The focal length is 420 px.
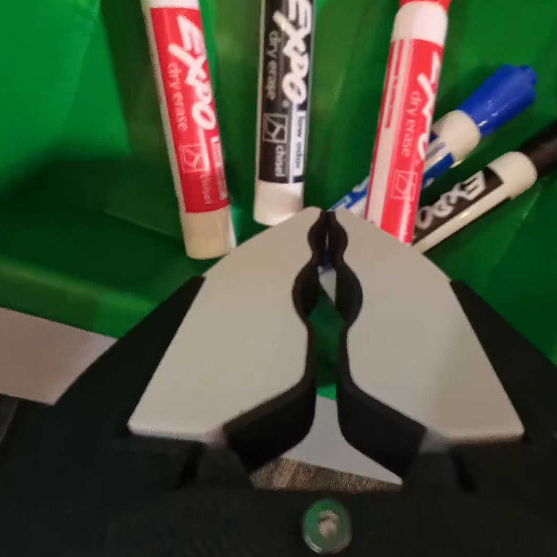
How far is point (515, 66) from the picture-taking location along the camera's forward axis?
132 mm

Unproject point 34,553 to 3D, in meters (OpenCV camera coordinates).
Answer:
(-0.029, 0.032, 0.059)

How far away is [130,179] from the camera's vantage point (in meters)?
0.162

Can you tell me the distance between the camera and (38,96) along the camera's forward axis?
0.431 feet

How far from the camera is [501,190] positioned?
146 millimetres

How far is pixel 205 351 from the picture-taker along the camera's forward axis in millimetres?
82

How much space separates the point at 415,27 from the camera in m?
0.116

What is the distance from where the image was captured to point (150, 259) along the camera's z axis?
0.153 metres

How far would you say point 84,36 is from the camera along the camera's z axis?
138 mm

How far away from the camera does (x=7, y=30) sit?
0.107 meters
